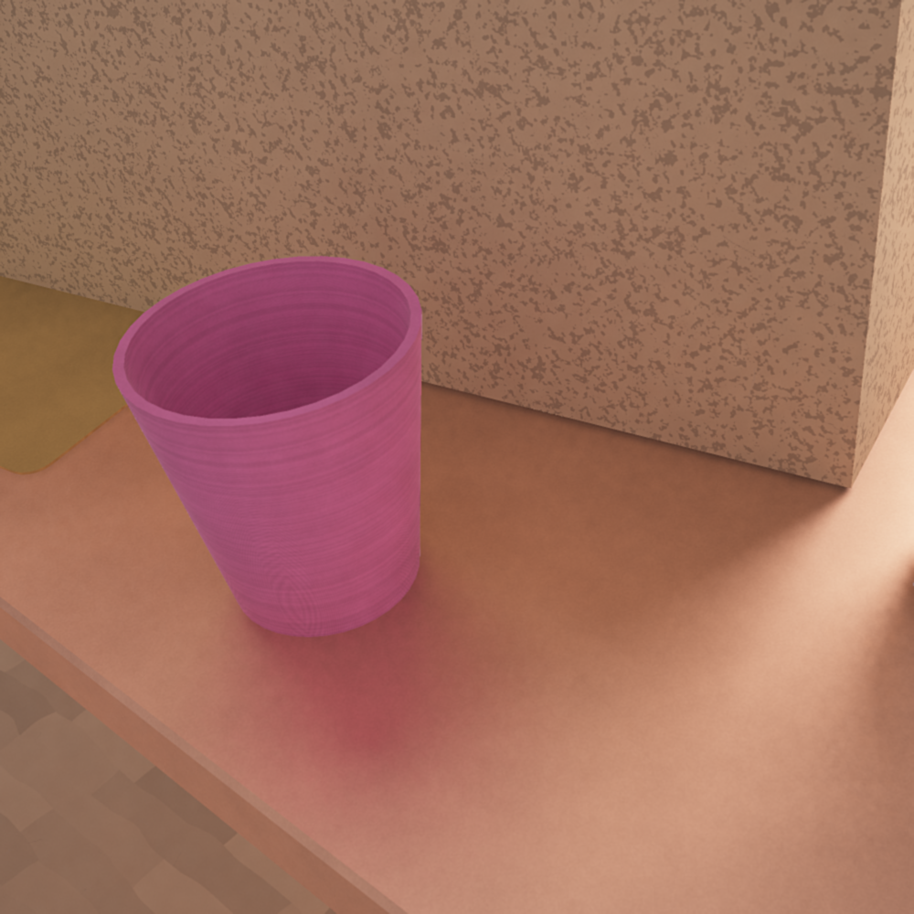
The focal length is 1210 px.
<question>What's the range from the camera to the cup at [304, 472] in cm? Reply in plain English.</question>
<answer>The range from the camera to the cup at [304, 472] is 31.0 cm.</answer>
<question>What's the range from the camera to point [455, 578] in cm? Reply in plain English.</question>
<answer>The range from the camera to point [455, 578] is 37.1 cm.</answer>
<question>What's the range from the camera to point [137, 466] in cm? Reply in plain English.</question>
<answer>The range from the camera to point [137, 466] is 43.7 cm.</answer>
